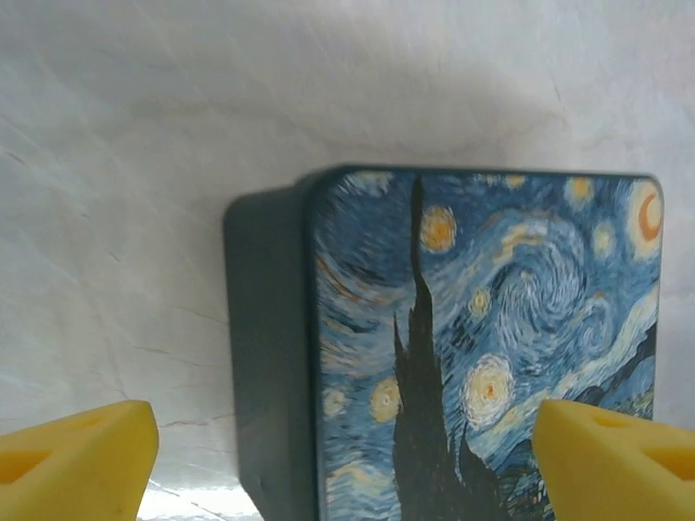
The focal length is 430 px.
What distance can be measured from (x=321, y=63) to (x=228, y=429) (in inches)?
6.05

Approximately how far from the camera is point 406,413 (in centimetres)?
11.5

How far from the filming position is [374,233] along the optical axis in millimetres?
104

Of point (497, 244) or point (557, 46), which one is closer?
point (497, 244)

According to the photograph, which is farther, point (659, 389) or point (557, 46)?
point (659, 389)

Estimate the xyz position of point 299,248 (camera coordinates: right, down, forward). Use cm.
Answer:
(-1.0, -0.3, 9.8)

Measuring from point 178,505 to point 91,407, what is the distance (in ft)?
0.17

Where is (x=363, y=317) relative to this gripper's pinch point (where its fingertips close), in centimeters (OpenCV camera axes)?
(0.5, -2.2, 1.2)

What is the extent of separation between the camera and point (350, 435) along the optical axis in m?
0.11

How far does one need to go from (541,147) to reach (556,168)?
2.3 centimetres

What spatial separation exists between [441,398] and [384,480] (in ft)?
0.09

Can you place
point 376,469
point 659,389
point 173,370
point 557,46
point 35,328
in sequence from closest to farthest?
1. point 376,469
2. point 35,328
3. point 173,370
4. point 557,46
5. point 659,389

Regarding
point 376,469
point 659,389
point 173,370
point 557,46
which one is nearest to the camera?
point 376,469

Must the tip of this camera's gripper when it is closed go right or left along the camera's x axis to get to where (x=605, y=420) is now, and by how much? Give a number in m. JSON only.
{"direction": "right", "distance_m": 0.049}

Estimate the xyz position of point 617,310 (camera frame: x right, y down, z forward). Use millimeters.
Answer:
(111, 20, 170)

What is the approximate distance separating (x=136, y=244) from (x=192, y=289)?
25 mm

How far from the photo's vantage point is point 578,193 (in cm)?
14.9

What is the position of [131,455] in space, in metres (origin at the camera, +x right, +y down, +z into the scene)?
(-0.041, 0.038, 0.084)

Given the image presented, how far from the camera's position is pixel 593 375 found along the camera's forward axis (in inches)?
6.45

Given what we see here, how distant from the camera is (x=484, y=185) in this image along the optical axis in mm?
123

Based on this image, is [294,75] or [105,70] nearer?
[105,70]

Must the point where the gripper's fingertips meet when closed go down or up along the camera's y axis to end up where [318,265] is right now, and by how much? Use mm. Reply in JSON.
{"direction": "up", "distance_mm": 34}

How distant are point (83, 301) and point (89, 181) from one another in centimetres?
3.9

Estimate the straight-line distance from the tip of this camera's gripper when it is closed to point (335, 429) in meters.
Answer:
0.01

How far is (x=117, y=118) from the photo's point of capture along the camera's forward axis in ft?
0.46

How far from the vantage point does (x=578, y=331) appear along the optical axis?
0.511 ft

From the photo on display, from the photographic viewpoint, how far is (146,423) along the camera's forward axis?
3.50 inches
